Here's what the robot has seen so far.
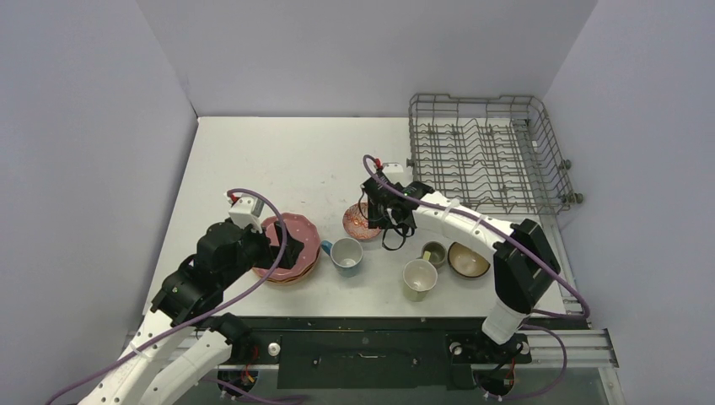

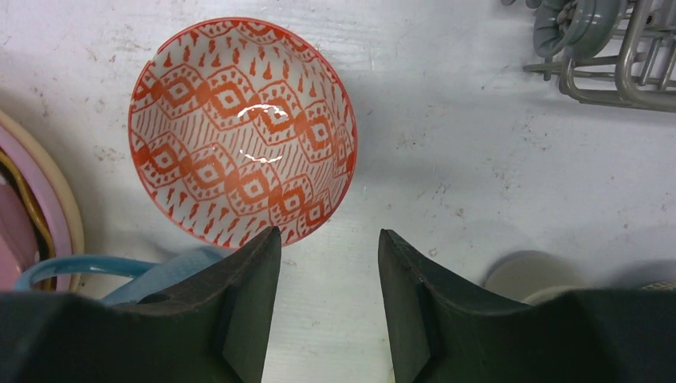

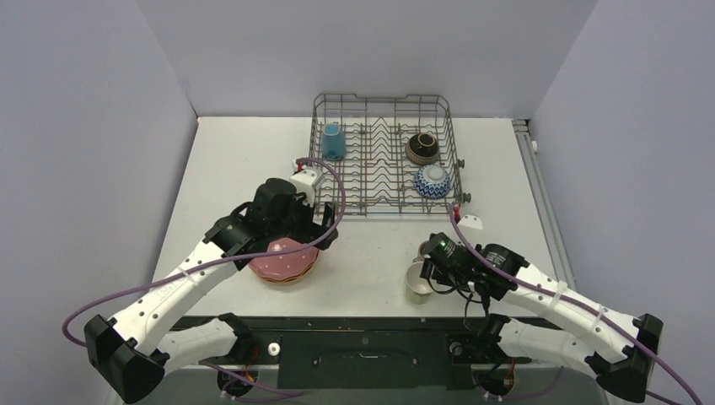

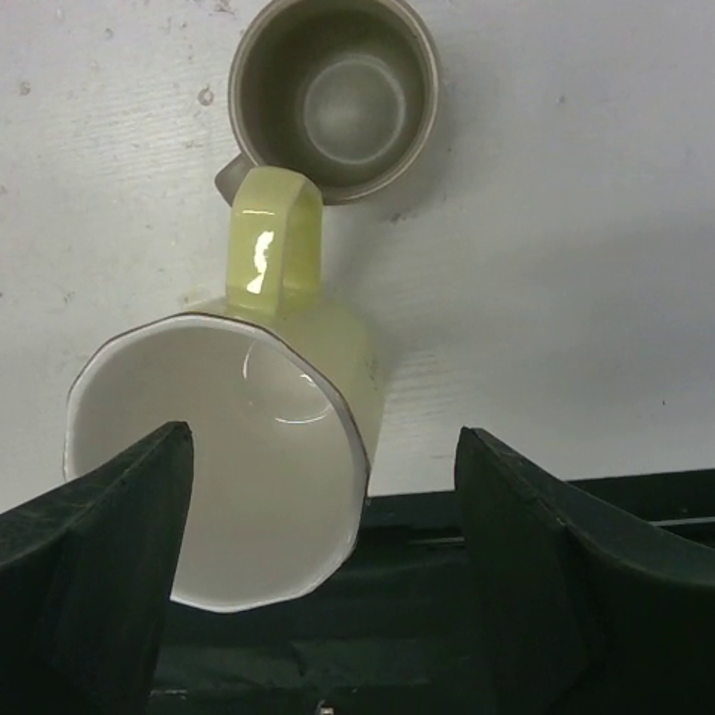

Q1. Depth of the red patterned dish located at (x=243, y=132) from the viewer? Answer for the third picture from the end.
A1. 220 millimeters

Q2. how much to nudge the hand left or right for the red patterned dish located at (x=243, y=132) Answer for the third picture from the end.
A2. 55 millimeters left

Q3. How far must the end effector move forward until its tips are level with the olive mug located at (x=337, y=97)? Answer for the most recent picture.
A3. 148 millimeters

